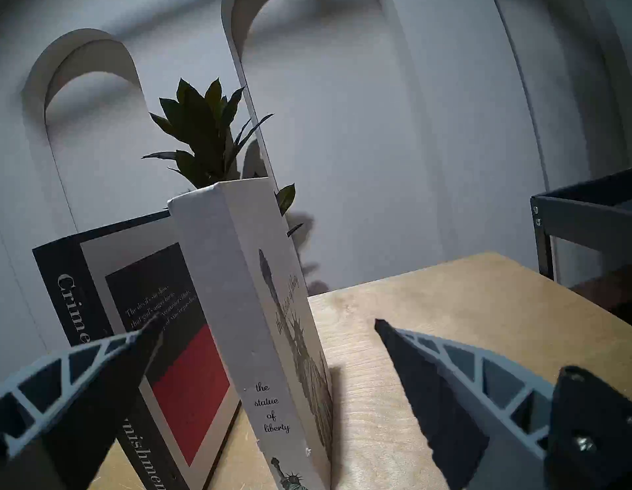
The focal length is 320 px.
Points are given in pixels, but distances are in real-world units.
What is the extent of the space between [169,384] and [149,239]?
5.48 inches

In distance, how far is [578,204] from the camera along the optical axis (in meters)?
0.403

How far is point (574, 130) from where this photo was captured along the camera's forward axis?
1653 millimetres

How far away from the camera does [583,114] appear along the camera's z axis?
163.3cm

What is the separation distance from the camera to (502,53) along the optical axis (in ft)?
4.632

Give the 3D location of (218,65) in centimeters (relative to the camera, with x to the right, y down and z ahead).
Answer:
(-45.1, -85.6, 142.5)

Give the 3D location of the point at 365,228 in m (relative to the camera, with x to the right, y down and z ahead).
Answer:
(0.273, -0.090, 1.770)

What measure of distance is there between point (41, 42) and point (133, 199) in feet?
3.461

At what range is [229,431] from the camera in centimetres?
35.8

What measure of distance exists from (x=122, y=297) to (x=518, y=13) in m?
2.239

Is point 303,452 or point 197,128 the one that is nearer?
point 303,452

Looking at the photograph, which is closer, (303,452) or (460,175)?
(303,452)

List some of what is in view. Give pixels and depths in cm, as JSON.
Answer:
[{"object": "plant", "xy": [204, 132], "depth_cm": 123.2}, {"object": "standing books", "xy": [273, 351], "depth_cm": 21.8}]

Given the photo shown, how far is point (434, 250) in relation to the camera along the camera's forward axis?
177.6 centimetres

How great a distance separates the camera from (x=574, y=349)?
1.096ft

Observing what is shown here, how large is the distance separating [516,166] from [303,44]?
121.6cm

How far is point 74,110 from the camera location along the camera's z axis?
1.627 meters

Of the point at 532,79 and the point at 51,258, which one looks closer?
the point at 51,258
